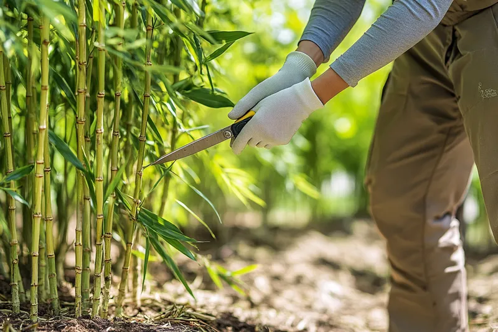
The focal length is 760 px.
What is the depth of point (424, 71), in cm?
166.2
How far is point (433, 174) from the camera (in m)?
1.704
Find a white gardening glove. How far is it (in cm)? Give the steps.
Position in the image: (278, 117)
Edges: (233, 152), (313, 90)
Size in the image = √((313 − 233)² + (152 − 90)²) = 101 px
Actual size ≈ 19.1 cm
Distance from the camera = focal length × actual size / size in the image = 760 × 19.1 / 101 = 143.7 cm
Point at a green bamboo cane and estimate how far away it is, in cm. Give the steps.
Position in the image: (138, 167)
Edges: (118, 314), (150, 15)
Size in the image = √((150 − 118)² + (314 − 15)²) = 301 px
Actual size ≈ 55.8 cm
Distance from the camera = focal length × actual size / size in the image = 760 × 55.8 / 301 = 140.9 cm
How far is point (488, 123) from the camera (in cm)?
144.2
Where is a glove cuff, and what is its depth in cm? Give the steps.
Position in the image: (307, 97)
Edges: (301, 81), (313, 111)
Size in the image = √((313 − 301)² + (111 − 81)²) = 32 px
Actual size ≈ 6.1 cm
Distance from the camera = focal length × actual size / size in the image = 760 × 6.1 / 32 = 144.9 cm
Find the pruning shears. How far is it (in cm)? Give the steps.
Position in the image: (207, 141)
Edges: (145, 167), (254, 113)
Size in the image = √((254 − 145)² + (167 − 113)²) = 122 px
Actual size ≈ 23.0 cm
Distance from the camera = focal length × actual size / size in the image = 760 × 23.0 / 122 = 143.3 cm
